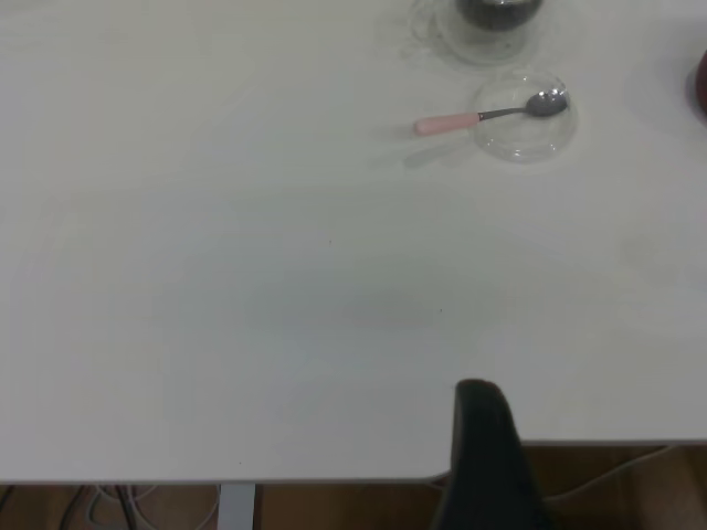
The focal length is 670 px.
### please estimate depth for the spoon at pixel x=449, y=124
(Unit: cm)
approximately 56.5 centimeters

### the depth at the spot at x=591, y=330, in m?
approximately 0.490 meters

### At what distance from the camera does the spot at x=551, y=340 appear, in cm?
approximately 48.7 centimeters

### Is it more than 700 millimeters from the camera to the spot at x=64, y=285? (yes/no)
no

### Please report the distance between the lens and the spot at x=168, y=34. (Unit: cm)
approximately 61.5 centimeters

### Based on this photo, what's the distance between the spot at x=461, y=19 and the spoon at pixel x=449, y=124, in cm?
approximately 11.6 centimeters

